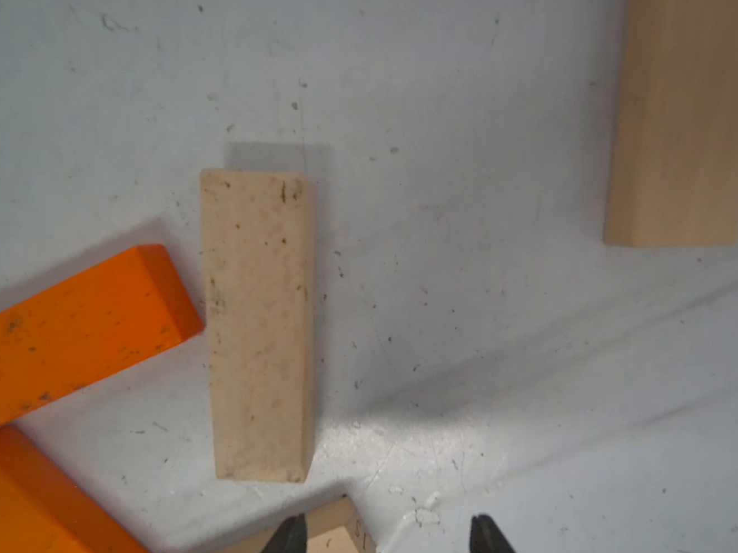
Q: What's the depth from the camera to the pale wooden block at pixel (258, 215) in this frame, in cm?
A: 10.4 centimeters.
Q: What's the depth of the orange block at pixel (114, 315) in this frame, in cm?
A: 11.1 centimeters.
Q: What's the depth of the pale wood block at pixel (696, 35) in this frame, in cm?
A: 9.2 centimeters.
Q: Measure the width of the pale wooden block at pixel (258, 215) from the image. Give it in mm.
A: 31 millimeters.
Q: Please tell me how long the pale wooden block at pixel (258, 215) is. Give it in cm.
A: 8.7 centimeters.
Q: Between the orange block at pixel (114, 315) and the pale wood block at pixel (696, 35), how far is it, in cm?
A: 17.1 centimeters.
